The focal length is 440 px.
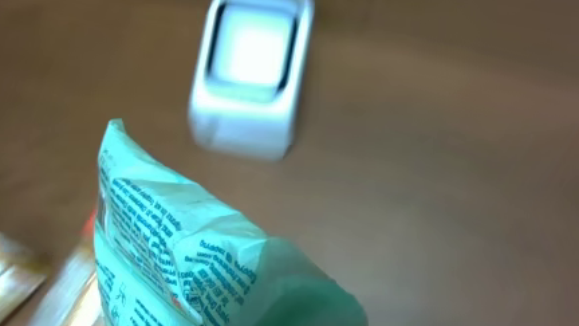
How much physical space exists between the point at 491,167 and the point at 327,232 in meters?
0.154

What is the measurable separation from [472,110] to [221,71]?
0.233m

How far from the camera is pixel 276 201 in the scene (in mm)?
395

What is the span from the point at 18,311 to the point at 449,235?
1.271 ft

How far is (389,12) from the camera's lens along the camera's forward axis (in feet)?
1.451

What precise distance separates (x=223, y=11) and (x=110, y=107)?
0.530 feet

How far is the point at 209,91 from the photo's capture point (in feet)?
1.211

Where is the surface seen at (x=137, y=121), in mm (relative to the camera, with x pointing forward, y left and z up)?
(431, 155, 43)

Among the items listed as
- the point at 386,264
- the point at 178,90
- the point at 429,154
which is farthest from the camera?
the point at 178,90

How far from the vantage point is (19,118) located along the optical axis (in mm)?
437

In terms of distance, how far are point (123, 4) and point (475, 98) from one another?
1.264 feet

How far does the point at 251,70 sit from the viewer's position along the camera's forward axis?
36.8 centimetres

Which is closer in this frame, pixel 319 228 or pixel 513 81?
pixel 319 228

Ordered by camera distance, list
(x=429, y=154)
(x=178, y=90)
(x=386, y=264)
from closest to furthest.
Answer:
(x=386, y=264) < (x=429, y=154) < (x=178, y=90)

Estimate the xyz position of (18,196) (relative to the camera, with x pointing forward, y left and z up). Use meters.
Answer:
(0.403, 0.271, -0.033)

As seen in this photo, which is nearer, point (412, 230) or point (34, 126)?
point (412, 230)

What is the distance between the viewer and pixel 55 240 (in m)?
0.385

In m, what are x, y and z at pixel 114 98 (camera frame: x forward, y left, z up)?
(0.443, 0.184, 0.068)

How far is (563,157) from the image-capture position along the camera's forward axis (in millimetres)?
405

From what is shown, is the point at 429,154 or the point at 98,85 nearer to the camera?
the point at 429,154

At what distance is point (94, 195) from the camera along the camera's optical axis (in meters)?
0.402

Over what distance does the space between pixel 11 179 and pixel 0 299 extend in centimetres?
13.7

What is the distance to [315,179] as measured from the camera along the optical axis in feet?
1.321
